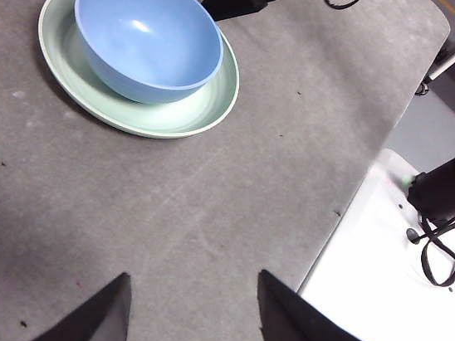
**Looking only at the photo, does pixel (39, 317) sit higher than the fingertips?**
No.

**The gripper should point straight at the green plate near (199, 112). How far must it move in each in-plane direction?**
0.3 centimeters right, then 1.2 centimeters up.

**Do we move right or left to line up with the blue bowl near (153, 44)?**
Left.

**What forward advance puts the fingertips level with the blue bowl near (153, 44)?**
32.6 centimeters.

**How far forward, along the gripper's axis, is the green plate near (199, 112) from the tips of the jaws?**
28.8 centimeters.

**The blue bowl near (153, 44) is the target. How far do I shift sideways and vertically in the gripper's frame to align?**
4.6 centimeters left, then 7.8 centimeters up.

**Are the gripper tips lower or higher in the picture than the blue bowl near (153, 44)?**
Lower.

